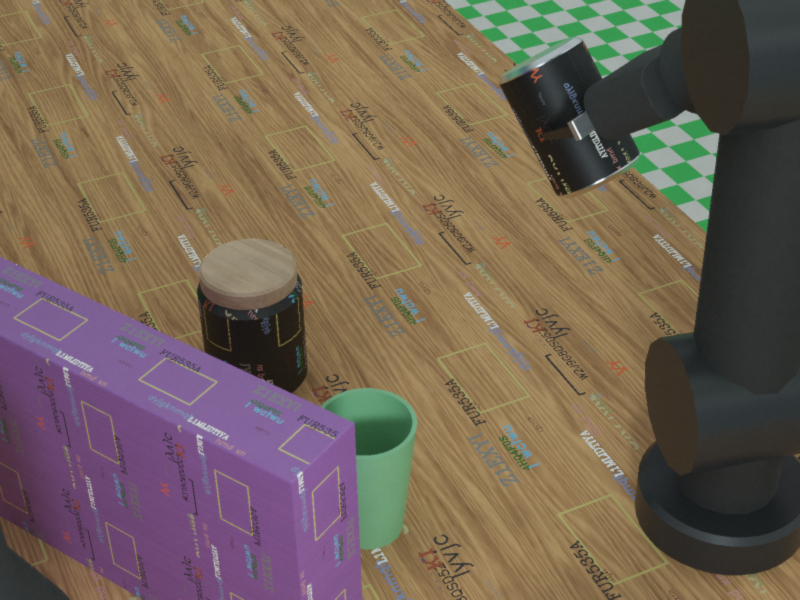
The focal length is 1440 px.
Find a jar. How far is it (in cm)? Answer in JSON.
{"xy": [254, 310], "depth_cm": 100.3}
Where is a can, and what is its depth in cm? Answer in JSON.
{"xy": [557, 102], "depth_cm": 110.4}
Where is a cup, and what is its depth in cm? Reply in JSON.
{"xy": [382, 471], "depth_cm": 89.2}
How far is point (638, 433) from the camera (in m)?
1.029
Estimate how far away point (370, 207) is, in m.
1.259
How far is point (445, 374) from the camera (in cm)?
108.2
